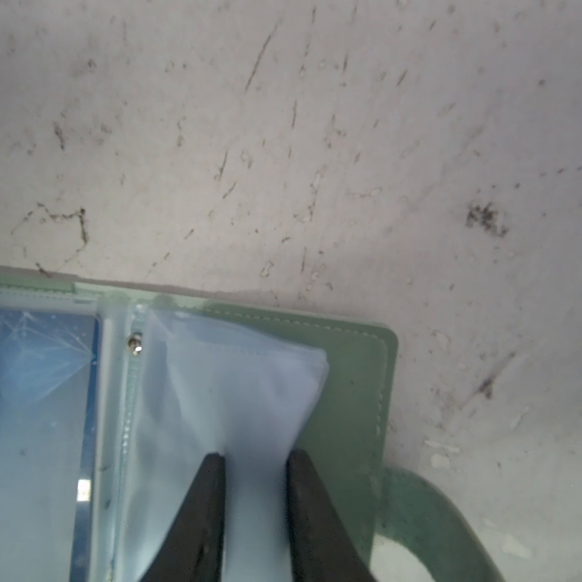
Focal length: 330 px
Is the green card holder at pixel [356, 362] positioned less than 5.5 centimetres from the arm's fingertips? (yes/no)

yes

